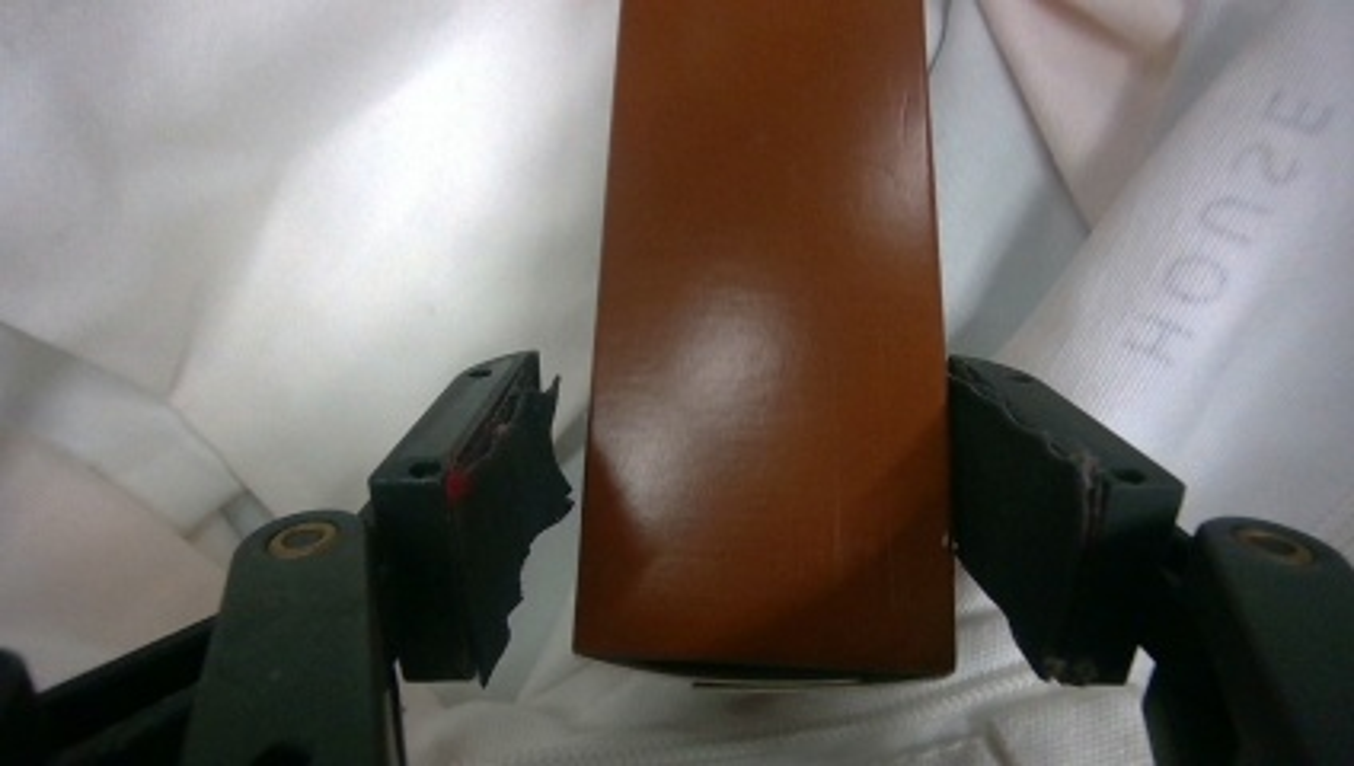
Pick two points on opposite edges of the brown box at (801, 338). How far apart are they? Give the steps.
Real size ≈ 4.3 cm
Edges: (595, 338), (943, 338)
Size in pixels = 943 − 595 = 348 px
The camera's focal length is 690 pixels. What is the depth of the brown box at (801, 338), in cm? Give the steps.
Depth = focal length × real size ÷ size in pixels = 690 × 4.3 ÷ 348 = 8.5 cm
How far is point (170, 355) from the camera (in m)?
0.158
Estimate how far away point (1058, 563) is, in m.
0.070
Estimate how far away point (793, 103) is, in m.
0.093
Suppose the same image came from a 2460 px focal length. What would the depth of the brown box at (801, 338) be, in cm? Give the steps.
Depth = focal length × real size ÷ size in pixels = 2460 × 4.3 ÷ 348 = 30.4 cm
